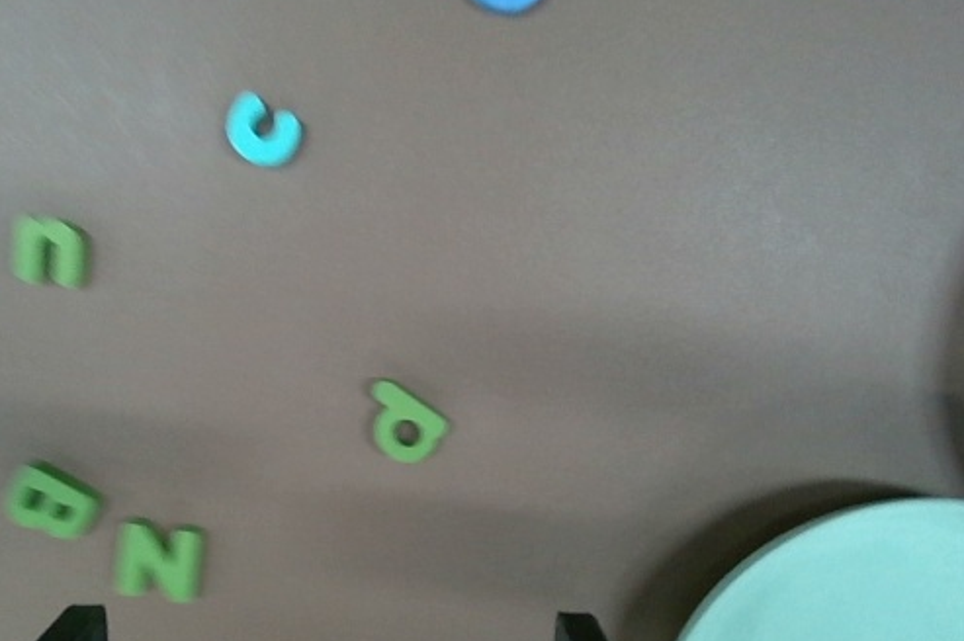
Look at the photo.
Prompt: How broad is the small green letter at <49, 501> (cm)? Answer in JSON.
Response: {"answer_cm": 2.4}

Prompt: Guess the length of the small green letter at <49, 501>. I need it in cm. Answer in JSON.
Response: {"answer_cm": 3.5}

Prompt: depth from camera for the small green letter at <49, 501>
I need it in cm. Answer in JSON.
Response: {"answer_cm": 29.9}

